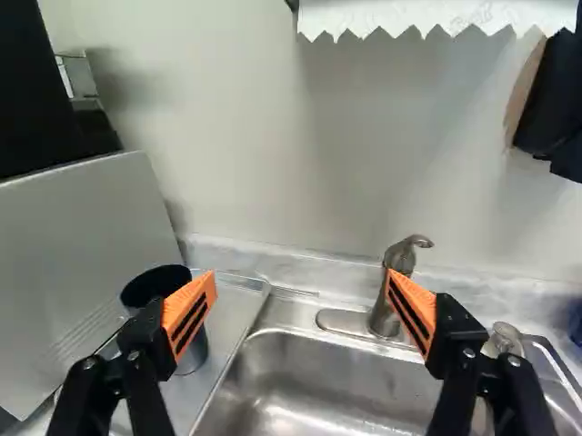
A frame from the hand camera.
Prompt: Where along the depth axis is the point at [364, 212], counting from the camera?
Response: 433 millimetres

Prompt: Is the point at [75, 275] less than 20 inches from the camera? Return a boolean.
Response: true

